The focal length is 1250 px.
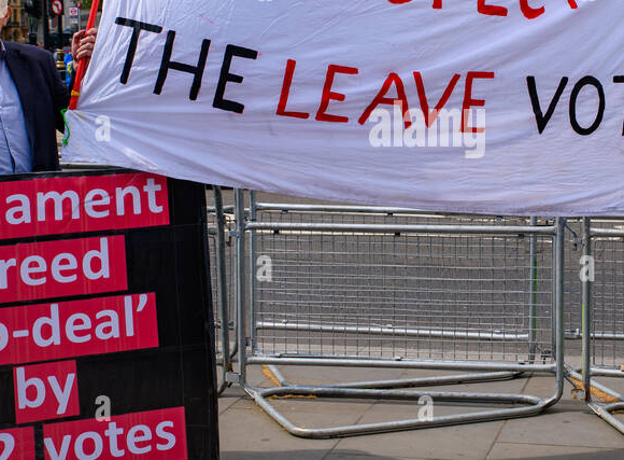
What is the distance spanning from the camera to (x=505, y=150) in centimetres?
526

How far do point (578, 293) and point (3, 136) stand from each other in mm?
3757

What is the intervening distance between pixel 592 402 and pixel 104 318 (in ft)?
8.03

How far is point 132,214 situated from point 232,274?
2094 mm

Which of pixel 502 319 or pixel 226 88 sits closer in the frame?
pixel 226 88

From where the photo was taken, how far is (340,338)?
6.92 metres

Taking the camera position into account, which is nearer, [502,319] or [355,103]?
[355,103]

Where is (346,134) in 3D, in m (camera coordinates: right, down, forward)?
(0.15, -0.40, 5.26)

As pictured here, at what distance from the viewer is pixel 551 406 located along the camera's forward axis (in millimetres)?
6001

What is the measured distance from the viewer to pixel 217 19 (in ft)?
17.1

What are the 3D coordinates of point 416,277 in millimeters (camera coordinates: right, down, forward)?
(552, 248, 6555)

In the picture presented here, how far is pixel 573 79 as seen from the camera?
5238 millimetres

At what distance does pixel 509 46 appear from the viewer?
206 inches

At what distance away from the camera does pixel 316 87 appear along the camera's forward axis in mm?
5247

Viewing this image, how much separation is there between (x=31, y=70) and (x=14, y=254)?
0.81 metres

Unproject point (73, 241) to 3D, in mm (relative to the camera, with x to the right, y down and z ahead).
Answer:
(-932, 44, 5031)

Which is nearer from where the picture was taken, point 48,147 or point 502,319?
point 48,147

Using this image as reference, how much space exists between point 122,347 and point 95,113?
967 millimetres

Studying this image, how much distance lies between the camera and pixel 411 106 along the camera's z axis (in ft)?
17.3

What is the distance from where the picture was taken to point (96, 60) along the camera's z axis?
522 cm

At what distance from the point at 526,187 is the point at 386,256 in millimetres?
1499
